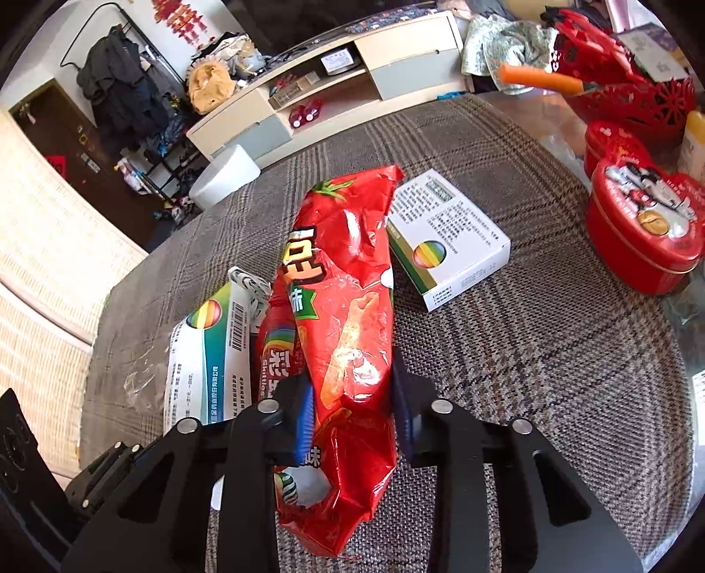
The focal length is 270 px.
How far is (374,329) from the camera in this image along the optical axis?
10.3 cm

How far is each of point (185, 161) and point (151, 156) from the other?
0.294 m

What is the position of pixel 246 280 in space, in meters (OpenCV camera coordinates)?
(-0.077, -0.007, 0.187)

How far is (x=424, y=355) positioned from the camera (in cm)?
15.3

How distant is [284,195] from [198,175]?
1.772 m

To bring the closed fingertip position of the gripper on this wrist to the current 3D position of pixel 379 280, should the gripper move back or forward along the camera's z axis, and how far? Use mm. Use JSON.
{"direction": "back", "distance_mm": 22}

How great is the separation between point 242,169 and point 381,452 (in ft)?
4.313

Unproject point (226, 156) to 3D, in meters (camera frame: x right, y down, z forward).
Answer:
(-0.619, -0.656, 1.116)

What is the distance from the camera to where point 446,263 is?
0.490ft

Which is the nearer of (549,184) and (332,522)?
(332,522)

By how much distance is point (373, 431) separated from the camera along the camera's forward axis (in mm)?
96

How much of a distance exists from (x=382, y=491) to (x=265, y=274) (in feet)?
0.697

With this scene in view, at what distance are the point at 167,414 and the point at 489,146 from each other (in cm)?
34.0

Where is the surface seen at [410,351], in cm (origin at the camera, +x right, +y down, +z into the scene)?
(3.5, 3.7, 15.8)

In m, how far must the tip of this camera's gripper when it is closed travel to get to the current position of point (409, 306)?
0.062

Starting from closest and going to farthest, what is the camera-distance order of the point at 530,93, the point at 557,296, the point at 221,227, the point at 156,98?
the point at 557,296
the point at 221,227
the point at 530,93
the point at 156,98

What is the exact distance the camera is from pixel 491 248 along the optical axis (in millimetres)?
142

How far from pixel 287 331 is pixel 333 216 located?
2.48 inches

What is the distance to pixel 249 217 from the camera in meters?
0.321

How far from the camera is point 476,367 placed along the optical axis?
0.136 meters

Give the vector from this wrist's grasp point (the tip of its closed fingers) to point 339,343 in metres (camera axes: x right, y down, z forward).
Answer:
(-0.006, -0.017, -0.032)

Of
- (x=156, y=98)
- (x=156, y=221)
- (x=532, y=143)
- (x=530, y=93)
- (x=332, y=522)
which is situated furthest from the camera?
(x=156, y=221)

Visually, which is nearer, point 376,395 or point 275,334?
point 376,395

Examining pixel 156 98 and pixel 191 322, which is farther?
pixel 156 98

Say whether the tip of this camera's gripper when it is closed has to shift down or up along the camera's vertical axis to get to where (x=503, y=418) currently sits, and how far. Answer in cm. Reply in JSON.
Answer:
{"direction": "down", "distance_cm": 3.2}

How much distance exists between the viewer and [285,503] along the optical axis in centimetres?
9.2

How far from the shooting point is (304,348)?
95mm
